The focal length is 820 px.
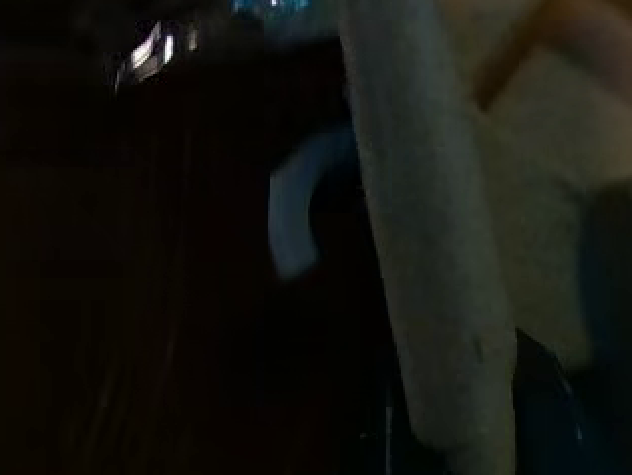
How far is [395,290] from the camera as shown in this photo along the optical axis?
0.256 ft

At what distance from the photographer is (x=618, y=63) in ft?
0.453

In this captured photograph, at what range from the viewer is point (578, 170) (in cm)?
12.9

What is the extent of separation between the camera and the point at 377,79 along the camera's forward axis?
82 mm

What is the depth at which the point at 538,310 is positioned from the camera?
0.104m

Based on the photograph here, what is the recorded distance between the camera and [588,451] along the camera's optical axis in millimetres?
72

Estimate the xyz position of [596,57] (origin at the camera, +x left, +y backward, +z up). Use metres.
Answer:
(-0.049, -0.137, 0.031)

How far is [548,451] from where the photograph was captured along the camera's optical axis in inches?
2.82

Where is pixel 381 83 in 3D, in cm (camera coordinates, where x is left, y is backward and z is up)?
(-0.7, -8.2, 1.6)

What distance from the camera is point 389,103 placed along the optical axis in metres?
0.081

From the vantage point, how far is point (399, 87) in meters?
0.081

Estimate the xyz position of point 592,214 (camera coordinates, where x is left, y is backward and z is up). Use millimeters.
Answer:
(-39, -111, 3)
